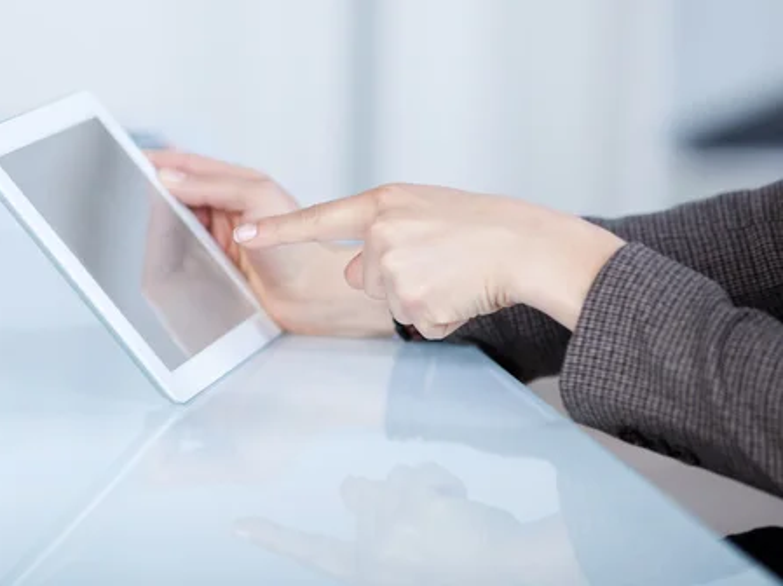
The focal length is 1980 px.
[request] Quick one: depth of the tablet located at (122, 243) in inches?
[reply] 42.8 in.
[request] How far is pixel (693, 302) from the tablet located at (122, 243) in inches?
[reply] 12.2 in.
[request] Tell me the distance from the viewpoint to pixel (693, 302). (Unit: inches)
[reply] 38.9 in.
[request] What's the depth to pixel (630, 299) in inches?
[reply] 39.2 in.
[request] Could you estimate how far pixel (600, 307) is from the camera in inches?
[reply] 39.5 in.
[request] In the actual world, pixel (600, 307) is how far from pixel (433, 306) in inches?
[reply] 4.2 in.
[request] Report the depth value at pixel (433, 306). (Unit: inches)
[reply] 42.4 in.
